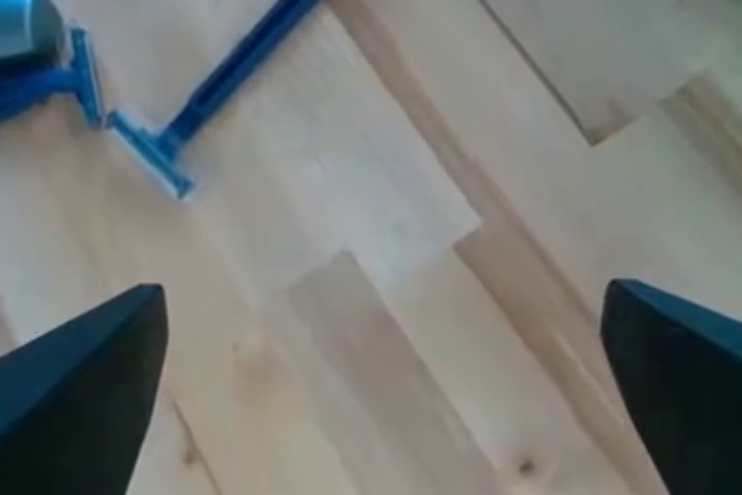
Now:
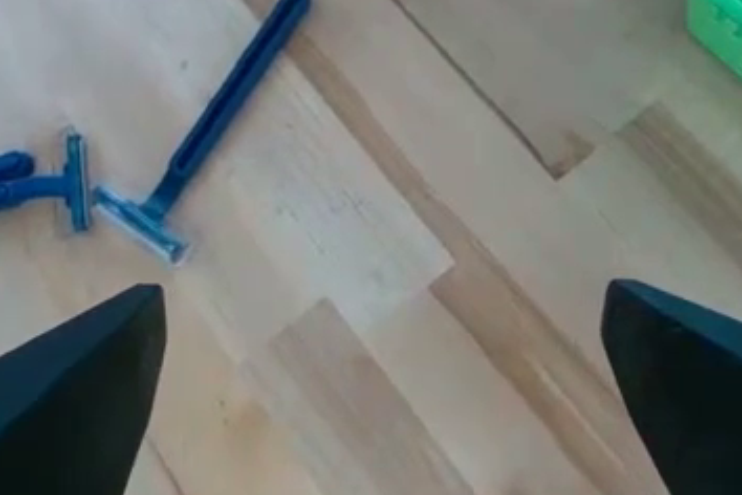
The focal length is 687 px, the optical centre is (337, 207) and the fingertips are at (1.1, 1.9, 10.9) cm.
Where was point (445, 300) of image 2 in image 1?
[469, 261]
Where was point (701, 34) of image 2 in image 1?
out of view
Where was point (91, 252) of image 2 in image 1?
[103, 175]
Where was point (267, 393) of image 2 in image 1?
[281, 342]
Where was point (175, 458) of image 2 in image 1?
[184, 397]
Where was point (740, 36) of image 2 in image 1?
out of view
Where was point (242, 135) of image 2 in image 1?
[271, 77]
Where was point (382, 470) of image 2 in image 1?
[393, 426]
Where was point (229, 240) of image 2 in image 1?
[249, 181]
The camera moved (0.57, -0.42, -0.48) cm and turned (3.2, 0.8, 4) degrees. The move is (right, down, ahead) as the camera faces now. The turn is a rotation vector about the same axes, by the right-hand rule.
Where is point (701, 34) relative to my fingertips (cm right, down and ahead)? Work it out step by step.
Match in image 1: out of view, so can't triangulate
Estimated depth ≈ 22.1 cm
Right of the camera = (x - centre x) * depth / focal length = (701 - 337) * 22.1 / 687 = 11.7 cm
Down from the camera = (y - centre y) * depth / focal length = (34 - 207) * 22.1 / 687 = -5.6 cm
Offset = (right, down, depth) - fingertips = (11.7, -5.6, 22.1) - (1.1, 1.9, 10.9) = (10.6, -7.5, 11.2) cm
Would the fingertips close on that exact spot? no
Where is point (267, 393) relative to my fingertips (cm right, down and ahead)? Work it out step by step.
Match in image 1: (281, 342)
Lens distortion: small
Without the rotation = (281, 342) rotated by (-3.2, -0.8, -4) degrees = (282, 386)
Parallax in x = 282 - 267 = 15 px
Pixels from centre = 282 - 337 = -55 px
Depth = (focal length * move right - pixels from centre * move ahead) / parallax = (687 * 0.57 - (-55) * (-0.48)) / 15 = (391.59 - 26.4) / 15 = 365.19 / 15 = 24.3 cm
Right of the camera = (x - centre x) * depth / focal length = (267 - 337) * 24.3 / 687 = -2.5 cm
Down from the camera = (y - centre y) * depth / focal length = (393 - 207) * 24.3 / 687 = 6.6 cm
Offset = (right, down, depth) - fingertips = (-2.5, 6.6, 24.3) - (1.1, 1.9, 10.9) = (-3.6, 4.7, 13.4) cm
Would the fingertips close on that exact spot? no
